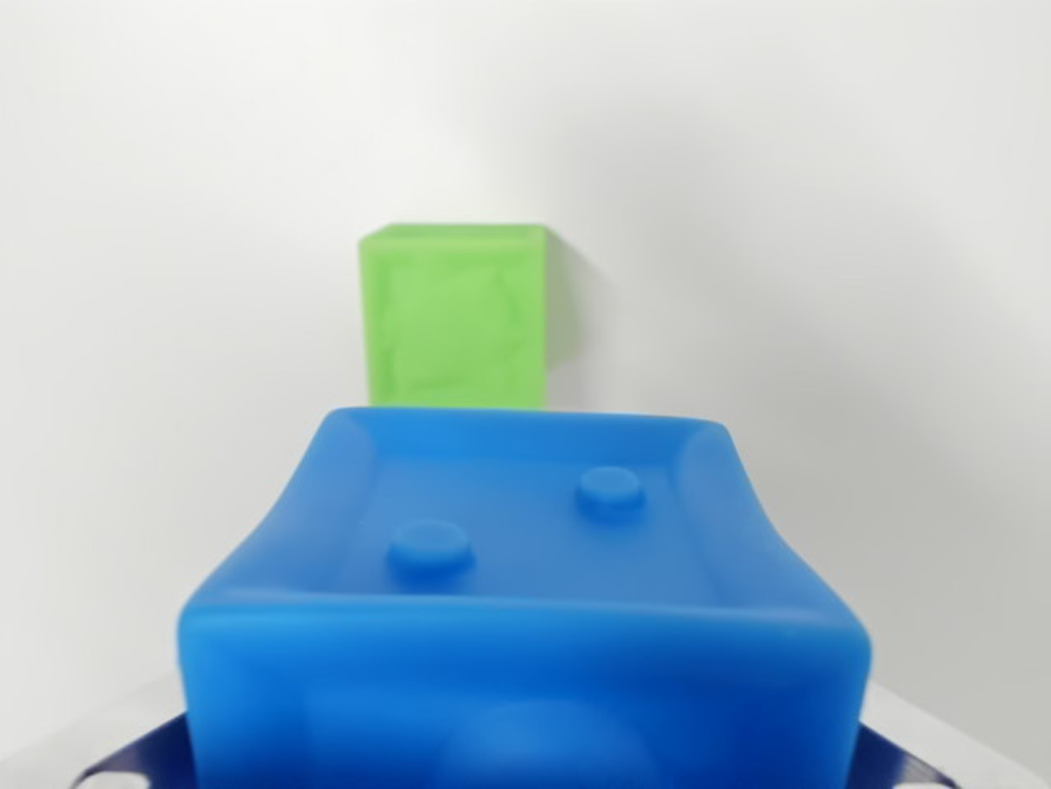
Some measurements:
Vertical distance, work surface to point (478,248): 1.9 inches
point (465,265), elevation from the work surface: 2.0 inches
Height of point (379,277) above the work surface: 2.0 inches
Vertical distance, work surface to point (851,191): 0.0 inches
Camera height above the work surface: 11.4 inches
